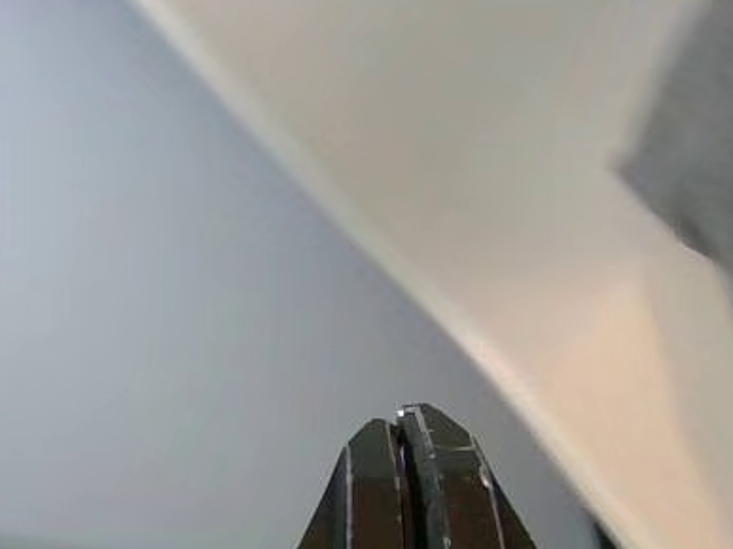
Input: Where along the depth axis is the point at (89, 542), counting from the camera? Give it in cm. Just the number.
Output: 49.9
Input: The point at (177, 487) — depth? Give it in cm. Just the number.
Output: 51.5
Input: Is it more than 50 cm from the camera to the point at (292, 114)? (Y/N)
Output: N
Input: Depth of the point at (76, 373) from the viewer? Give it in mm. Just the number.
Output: 486
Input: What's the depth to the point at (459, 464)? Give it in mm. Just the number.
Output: 85
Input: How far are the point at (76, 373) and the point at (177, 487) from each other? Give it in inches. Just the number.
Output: 4.1
